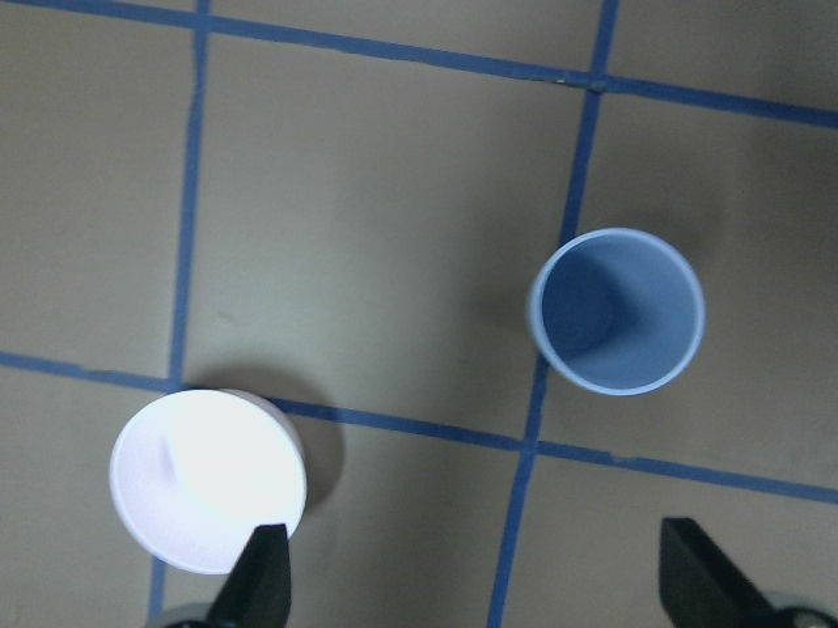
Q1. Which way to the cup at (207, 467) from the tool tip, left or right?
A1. left

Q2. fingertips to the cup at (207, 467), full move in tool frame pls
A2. 16.7 cm to the left, 8.0 cm down, 26.1 cm forward

